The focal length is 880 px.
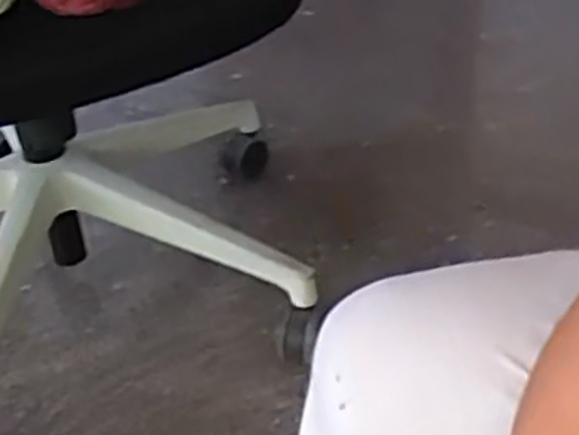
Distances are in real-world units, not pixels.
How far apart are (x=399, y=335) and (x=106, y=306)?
808mm

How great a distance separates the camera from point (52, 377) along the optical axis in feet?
3.333

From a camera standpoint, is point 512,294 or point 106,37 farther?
point 106,37

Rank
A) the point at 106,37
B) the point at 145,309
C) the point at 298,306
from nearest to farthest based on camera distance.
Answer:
1. the point at 106,37
2. the point at 298,306
3. the point at 145,309

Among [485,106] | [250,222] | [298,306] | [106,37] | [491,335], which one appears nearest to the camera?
[491,335]

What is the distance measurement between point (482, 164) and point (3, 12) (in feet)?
2.882

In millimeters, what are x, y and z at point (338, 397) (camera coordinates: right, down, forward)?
(21, 76, 375)

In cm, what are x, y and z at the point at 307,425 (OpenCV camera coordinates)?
(0.8, 9.7, 41.3)

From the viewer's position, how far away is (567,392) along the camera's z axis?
257mm

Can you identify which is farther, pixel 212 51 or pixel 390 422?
pixel 212 51

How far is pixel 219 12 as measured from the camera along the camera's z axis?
2.475 ft

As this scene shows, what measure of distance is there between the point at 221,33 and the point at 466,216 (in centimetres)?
62.8

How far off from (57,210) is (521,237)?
0.649m

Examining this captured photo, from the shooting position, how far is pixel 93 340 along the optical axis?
107.0 centimetres

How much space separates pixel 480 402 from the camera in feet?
1.135

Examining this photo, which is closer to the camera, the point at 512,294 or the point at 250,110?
the point at 512,294

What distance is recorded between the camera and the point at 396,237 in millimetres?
1232

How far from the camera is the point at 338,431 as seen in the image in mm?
380

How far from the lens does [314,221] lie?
1.277 meters

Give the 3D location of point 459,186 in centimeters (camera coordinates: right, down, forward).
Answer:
(25.7, -4.6, 133.9)

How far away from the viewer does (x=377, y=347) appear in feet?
1.222

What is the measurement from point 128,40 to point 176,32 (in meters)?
0.042

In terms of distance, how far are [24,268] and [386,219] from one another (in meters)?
0.520
